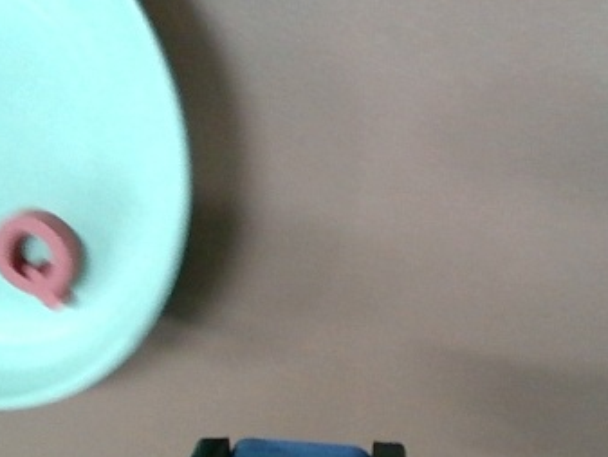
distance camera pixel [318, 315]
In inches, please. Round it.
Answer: 10 inches
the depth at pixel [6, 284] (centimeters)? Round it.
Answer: 28 centimeters
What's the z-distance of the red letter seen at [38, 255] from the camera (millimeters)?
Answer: 271 millimeters
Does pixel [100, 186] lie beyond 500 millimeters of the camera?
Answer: no
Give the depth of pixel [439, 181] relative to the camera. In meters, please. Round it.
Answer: 0.23 meters
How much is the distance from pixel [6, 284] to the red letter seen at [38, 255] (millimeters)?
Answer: 22 millimeters
